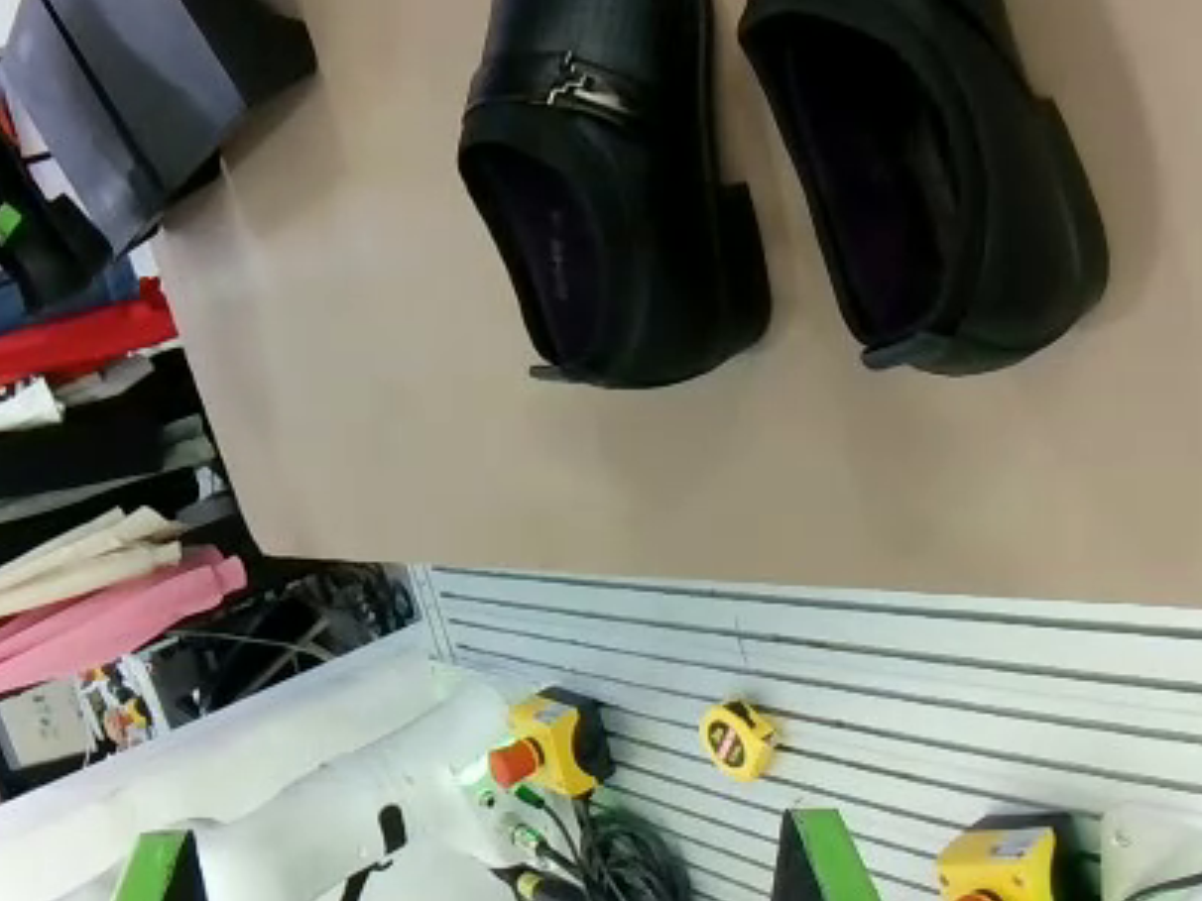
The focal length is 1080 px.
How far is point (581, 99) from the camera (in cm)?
39.2
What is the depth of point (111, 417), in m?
1.92
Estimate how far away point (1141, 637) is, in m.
0.48
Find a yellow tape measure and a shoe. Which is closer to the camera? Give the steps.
Yellow tape measure: pixel (742, 738), depth ≈ 76.8 cm
Shoe: pixel (992, 283), depth ≈ 27.1 cm
Depths: 27.1 < 76.8
Closer to the camera: shoe
